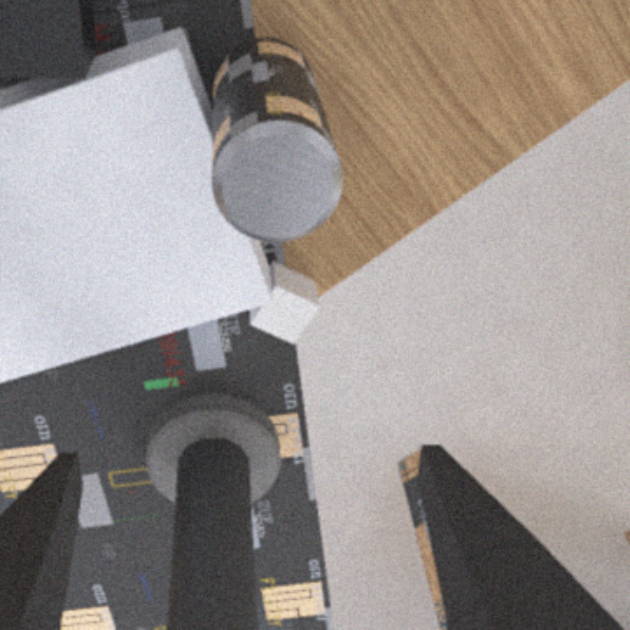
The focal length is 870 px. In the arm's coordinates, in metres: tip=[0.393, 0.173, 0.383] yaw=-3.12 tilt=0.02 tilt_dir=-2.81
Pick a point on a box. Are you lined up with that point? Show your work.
Box: pixel (39, 224)
Spot straight below the gripper: (230, 20)
Offset right in the image ≈ -0.104 m
Offset up in the image ≈ -0.092 m
Image right, in the arm's axes = (cos(yaw), sin(yaw)) = (cos(-3.12), sin(-3.12)) = (-1.000, -0.022)
Image up, in the arm's axes = (-sin(yaw), cos(yaw)) = (0.022, -1.000)
Move = offset right × image right + offset up × image up = -0.104 × (-1.000, -0.022) + (-0.092) × (0.022, -1.000) = (0.102, 0.094) m
Goal = tip + move = (0.393, 0.173) + (0.102, 0.094) = (0.495, 0.267) m
Length of the move = √(0.102² + 0.094²) = 0.139 m
Lined up (within 0.02 m)? 0.139 ≥ 0.02, so no
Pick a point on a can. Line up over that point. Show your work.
Can: pixel (272, 144)
Spot straight below the gripper: (230, 20)
Offset right in the image ≈ 0.015 m
Offset up in the image ≈ -0.015 m
Image right, in the arm's axes = (cos(yaw), sin(yaw)) = (cos(-3.12), sin(-3.12)) = (-1.000, -0.022)
Image up, in the arm's axes = (-sin(yaw), cos(yaw)) = (0.022, -1.000)
Move = offset right × image right + offset up × image up = 0.015 × (-1.000, -0.022) + (-0.015) × (0.022, -1.000) = (-0.015, 0.015) m
Goal = tip + move = (0.393, 0.173) + (-0.015, 0.015) = (0.378, 0.188) m
Length of the move = √((-0.015)² + 0.015²) = 0.021 m
Lined up before moving (within 0.02 m)? 0.021 ≥ 0.02, so no
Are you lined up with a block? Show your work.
Block: pixel (287, 305)
Spot straight below the gripper: (230, 20)
Offset right in the image ≈ 0.028 m
Offset up in the image ≈ -0.153 m
Image right, in the arm's axes = (cos(yaw), sin(yaw)) = (cos(-3.12), sin(-3.12)) = (-1.000, -0.022)
Image up, in the arm's axes = (-sin(yaw), cos(yaw)) = (0.022, -1.000)
Move = offset right × image right + offset up × image up = 0.028 × (-1.000, -0.022) + (-0.153) × (0.022, -1.000) = (-0.031, 0.152) m
Goal = tip + move = (0.393, 0.173) + (-0.031, 0.152) = (0.362, 0.325) m
Length of the move = √((-0.031)² + 0.152²) = 0.155 m
Lined up (within 0.02 m)? 0.155 ≥ 0.02, so no
